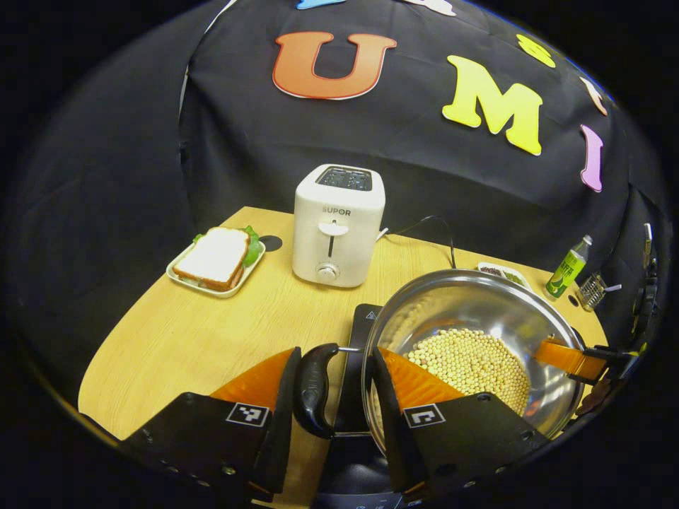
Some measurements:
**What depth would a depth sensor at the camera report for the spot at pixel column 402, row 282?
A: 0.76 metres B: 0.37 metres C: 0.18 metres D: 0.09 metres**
B: 0.37 metres

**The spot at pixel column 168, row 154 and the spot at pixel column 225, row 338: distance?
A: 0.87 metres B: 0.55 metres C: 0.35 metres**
B: 0.55 metres

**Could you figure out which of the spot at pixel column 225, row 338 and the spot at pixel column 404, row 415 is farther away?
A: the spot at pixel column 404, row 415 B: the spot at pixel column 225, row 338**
B: the spot at pixel column 225, row 338

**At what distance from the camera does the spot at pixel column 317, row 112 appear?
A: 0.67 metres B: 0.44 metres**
B: 0.44 metres

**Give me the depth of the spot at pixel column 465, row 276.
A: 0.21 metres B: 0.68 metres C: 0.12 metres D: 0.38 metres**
A: 0.21 metres

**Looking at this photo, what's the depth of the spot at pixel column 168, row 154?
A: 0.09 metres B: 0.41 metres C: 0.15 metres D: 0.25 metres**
B: 0.41 metres

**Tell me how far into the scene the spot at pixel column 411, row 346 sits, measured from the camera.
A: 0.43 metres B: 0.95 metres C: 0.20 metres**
C: 0.20 metres

